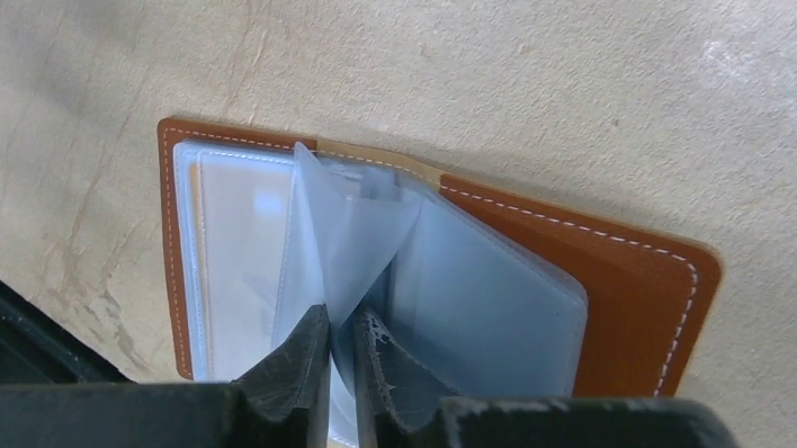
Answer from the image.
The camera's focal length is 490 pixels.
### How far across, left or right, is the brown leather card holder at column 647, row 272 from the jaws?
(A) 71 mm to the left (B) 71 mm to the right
B

